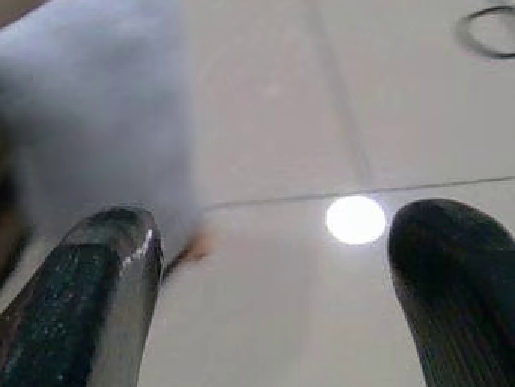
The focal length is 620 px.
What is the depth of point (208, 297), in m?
0.820
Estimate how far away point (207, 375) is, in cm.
75.4
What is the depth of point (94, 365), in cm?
6.2
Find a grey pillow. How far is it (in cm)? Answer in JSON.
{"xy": [83, 77], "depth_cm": 58.0}
